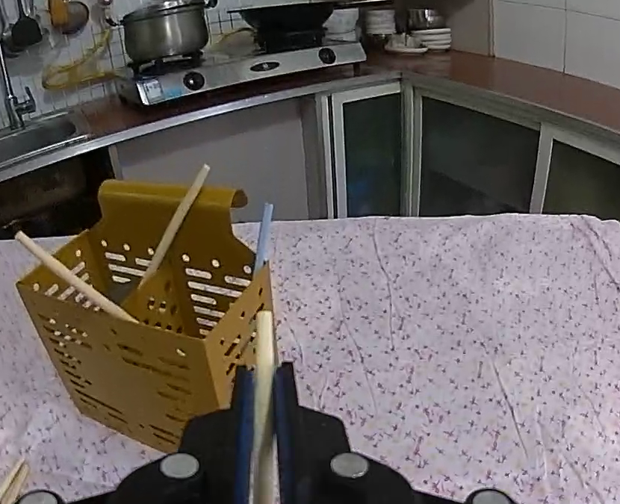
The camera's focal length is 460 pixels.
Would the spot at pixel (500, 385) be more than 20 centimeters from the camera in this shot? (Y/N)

Y

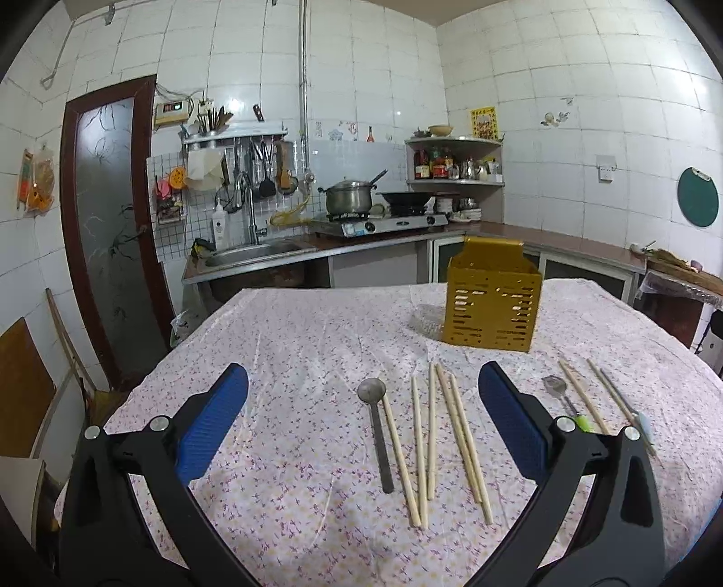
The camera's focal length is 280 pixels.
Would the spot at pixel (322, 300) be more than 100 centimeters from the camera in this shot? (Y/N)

N

